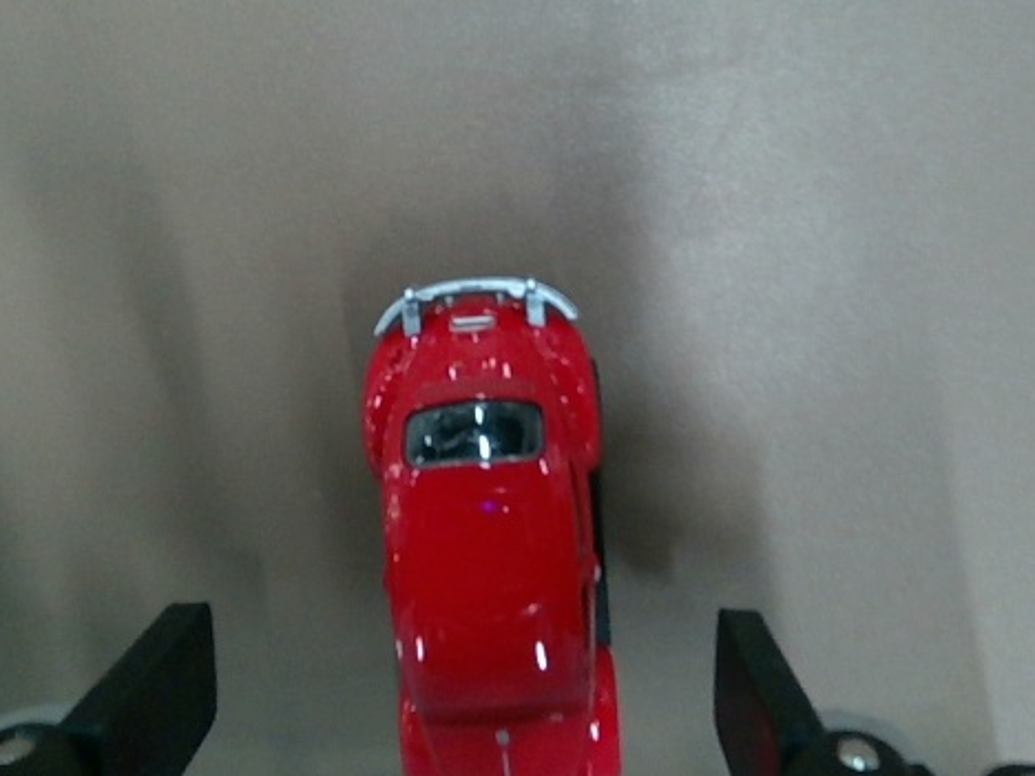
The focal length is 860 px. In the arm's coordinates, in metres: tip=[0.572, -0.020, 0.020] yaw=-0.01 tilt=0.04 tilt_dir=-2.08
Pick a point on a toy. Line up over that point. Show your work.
Toy: pixel (485, 562)
Going straight down, the gripper lands at: (473, 630)
Offset right in the picture ≈ 0.005 m
Offset up in the picture ≈ 0.027 m
Picture right, in the arm's axes = (cos(yaw), sin(yaw)) = (cos(-0.01), sin(-0.01)) = (1.000, -0.010)
Picture up, in the arm's axes = (-sin(yaw), cos(yaw)) = (0.010, 1.000)
Move = offset right × picture right + offset up × picture up = 0.005 × (1.000, -0.010) + 0.027 × (0.010, 1.000) = (0.005, 0.027) m
New position = tip + move = (0.572, -0.020) + (0.005, 0.027) = (0.577, 0.007) m
Distance to move = √(0.005² + 0.027²) = 0.027 m
Lined up already (within 0.02 m)? 0.027 ≥ 0.02, so no
